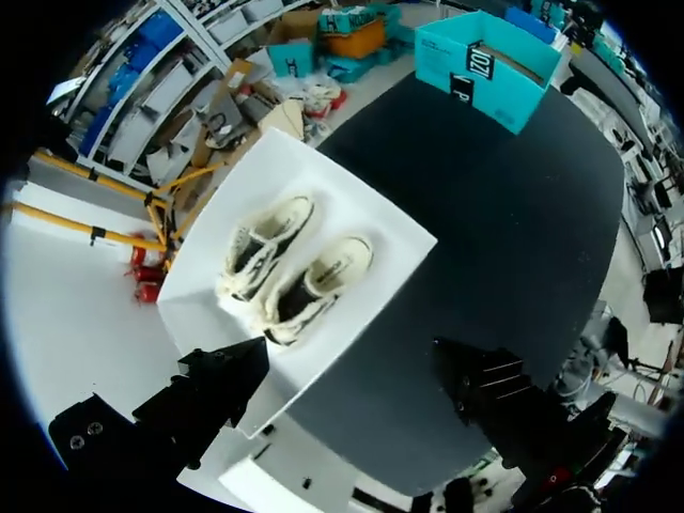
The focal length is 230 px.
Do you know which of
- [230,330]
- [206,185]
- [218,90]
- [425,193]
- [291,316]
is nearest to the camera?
[291,316]

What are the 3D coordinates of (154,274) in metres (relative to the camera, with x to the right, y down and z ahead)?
(-1.548, 0.085, 1.300)

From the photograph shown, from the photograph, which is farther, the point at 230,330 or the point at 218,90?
the point at 218,90

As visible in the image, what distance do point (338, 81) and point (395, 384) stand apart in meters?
1.815

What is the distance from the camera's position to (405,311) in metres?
0.353

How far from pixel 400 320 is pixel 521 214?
0.301 meters

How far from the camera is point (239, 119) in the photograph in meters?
1.084

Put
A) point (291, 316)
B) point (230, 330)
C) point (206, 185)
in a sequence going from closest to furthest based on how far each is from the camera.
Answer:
point (291, 316)
point (230, 330)
point (206, 185)

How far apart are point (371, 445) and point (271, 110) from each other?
158.8cm

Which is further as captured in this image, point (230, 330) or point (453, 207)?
point (230, 330)

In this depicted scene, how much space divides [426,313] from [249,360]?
0.312 meters

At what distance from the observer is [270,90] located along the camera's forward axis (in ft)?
3.778

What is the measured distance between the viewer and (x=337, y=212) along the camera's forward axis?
0.395m

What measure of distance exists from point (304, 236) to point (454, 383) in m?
0.341

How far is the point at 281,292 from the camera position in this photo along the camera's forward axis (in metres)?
0.329

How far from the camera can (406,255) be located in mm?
362

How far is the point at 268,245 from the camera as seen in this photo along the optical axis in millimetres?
311

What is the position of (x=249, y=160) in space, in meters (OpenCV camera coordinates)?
(-0.155, -0.160, 0.302)

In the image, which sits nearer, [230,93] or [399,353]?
[399,353]

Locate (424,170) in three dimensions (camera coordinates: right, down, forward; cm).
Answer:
(13.9, -17.1, 37.5)

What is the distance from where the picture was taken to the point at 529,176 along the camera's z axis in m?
0.326

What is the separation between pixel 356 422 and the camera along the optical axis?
0.342m

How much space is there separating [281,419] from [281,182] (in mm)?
1296
